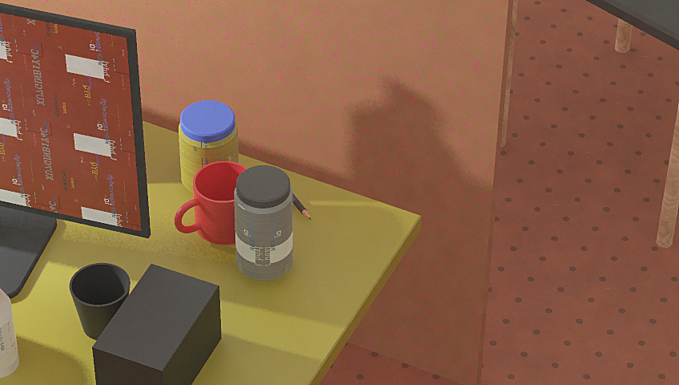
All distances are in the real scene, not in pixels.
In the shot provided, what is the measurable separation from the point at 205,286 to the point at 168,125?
2.580ft

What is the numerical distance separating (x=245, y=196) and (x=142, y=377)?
27.7 cm

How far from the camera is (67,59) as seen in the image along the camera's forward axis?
244.7 cm

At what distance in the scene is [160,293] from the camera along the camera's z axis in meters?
2.54

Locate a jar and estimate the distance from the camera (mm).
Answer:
(206, 137), 2731 mm

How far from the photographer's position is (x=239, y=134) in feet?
10.60

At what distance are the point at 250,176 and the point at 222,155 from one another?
0.14 meters

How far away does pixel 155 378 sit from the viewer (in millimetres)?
2461

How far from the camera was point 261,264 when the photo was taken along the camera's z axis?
2.66 m

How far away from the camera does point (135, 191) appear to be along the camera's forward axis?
2.56 metres

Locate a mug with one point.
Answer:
[213,203]

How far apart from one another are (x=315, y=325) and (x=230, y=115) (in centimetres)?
32.0

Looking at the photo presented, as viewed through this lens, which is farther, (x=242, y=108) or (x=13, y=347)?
(x=242, y=108)

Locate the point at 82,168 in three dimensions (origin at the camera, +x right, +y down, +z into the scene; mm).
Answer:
(-322, -31, 2565)

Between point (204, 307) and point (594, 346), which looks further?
point (594, 346)

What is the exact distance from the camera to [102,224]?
2.62m

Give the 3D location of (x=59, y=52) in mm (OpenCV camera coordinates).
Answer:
(-333, -166, 2443)

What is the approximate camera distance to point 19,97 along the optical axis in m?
2.51

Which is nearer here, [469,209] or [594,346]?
[469,209]
